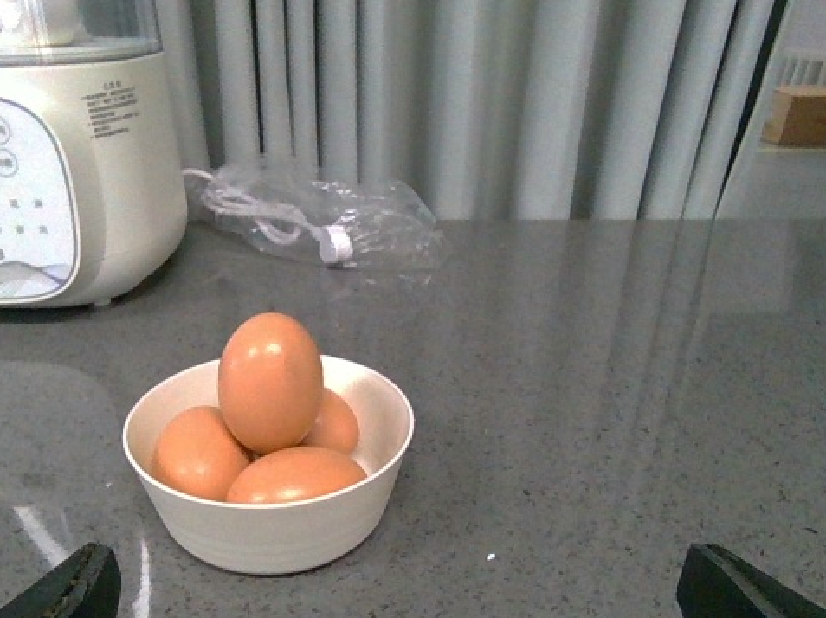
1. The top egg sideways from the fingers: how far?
0.032 m left
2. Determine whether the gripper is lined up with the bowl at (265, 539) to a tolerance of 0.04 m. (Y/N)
N
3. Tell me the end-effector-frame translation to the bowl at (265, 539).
0.032 m left / 0.096 m down / 0.116 m forward
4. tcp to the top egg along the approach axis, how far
0.158 m
